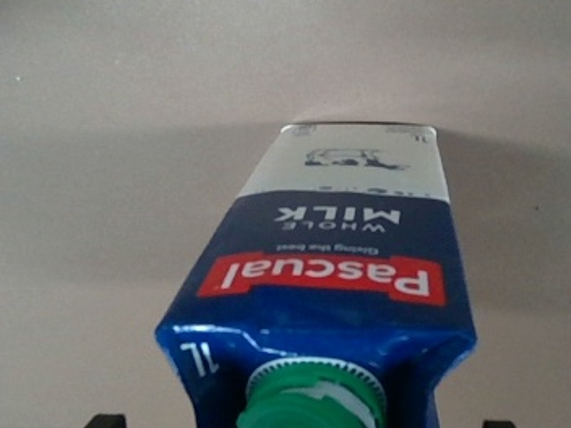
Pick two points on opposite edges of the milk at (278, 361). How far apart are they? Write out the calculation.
Physical span ≈ 6.0 cm
Edges: (171, 361), (461, 361)
Apparent span = 461 - 171 = 290 px
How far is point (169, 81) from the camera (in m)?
0.301
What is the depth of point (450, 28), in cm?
28.5
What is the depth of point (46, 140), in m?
0.316
